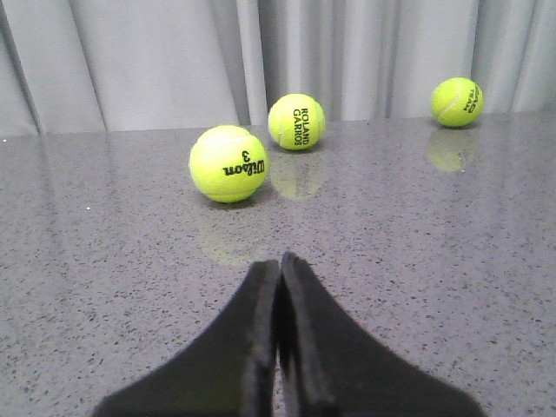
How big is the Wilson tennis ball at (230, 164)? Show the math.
True size ≈ 6.8 cm
Edge pixels: (188, 164), (268, 164)
Size in the image = 268 - 188 = 80 px
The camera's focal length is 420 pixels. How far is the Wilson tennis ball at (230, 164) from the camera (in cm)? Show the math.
Distance from the camera = focal length * true size / size in the image = 420 * 6.8 / 80 = 35.7 cm
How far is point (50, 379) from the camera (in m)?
0.203
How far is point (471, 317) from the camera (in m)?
0.231
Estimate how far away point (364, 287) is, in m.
0.259
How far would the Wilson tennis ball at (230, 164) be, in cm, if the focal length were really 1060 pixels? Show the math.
Distance from the camera = focal length * true size / size in the image = 1060 * 6.8 / 80 = 90.1 cm
